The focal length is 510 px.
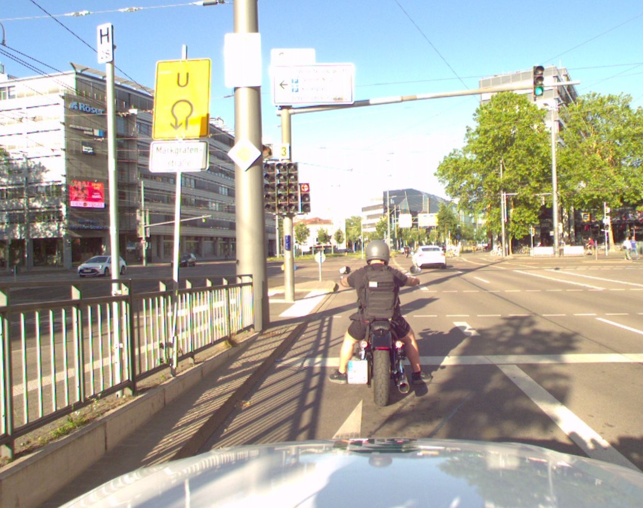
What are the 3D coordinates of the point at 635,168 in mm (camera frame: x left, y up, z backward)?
(-36450, 9754, -55770)

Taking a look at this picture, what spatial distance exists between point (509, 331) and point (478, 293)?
23.2 ft

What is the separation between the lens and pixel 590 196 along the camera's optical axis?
57.3 metres

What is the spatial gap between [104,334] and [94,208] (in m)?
71.6

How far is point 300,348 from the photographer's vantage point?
7751 mm

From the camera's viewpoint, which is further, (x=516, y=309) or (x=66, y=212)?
(x=66, y=212)

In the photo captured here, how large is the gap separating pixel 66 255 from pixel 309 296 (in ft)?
200

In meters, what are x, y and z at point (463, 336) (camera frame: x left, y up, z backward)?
(-2.41, -1.35, -8.37)

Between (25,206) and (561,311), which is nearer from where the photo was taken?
(561,311)

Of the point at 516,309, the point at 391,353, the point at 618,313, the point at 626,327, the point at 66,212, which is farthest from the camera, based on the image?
the point at 66,212

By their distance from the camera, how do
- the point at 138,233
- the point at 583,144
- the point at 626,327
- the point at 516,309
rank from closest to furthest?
the point at 626,327, the point at 516,309, the point at 583,144, the point at 138,233

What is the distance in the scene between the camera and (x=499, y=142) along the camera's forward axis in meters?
59.8

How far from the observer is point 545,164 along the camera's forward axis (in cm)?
5785

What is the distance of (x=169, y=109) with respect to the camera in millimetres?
5615

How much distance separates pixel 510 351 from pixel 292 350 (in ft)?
10.3

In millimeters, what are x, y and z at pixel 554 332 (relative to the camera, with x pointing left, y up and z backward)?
(-4032, -1327, -8496)

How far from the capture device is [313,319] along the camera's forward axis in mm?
10766

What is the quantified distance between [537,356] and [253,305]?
454 centimetres

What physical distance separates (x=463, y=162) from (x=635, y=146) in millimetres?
19432

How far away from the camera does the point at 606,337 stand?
7915mm

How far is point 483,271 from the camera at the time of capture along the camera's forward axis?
2665 centimetres

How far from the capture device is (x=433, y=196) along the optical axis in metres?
40.9

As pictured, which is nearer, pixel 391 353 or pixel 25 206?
pixel 391 353
